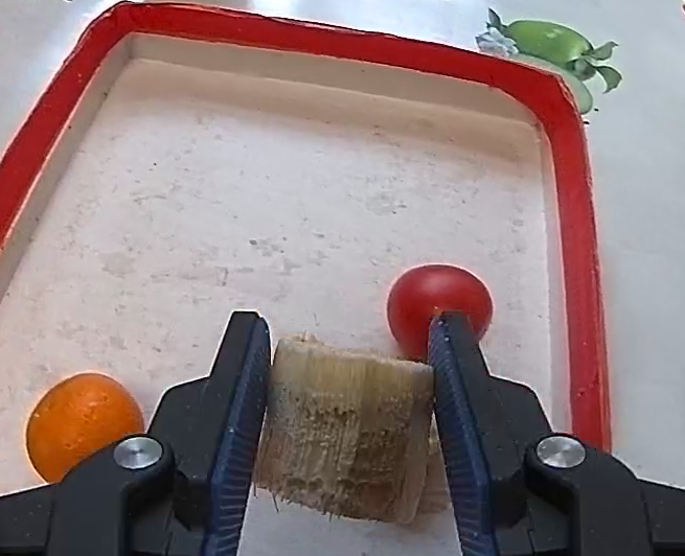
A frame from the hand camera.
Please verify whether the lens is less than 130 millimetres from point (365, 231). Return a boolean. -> False
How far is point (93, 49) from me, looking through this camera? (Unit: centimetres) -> 24.4 centimetres
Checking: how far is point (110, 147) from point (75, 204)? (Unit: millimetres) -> 31 millimetres
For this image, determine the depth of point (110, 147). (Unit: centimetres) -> 24.6 centimetres
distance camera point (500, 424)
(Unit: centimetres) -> 9.1 centimetres
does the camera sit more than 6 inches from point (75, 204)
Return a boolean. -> True
